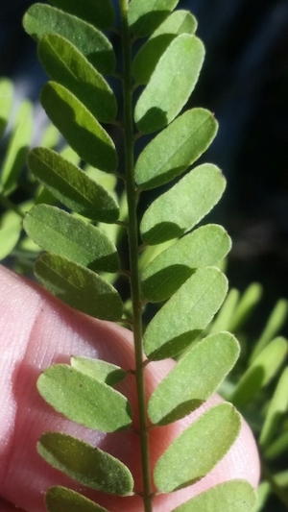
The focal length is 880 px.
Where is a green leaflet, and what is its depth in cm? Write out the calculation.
Location: (170, 84)
Endpoints: (143, 133), (195, 36)
Size in pixels = √((195 − 143)² + (133 − 36)²) = 110 px
Actual size ≈ 1.1 cm
Distance from the camera = focal length × actual size / size in pixels = 880 × 1.1 / 110 = 8.8 cm
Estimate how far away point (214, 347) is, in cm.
9.3
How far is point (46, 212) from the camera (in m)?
0.093
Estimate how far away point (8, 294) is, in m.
0.118
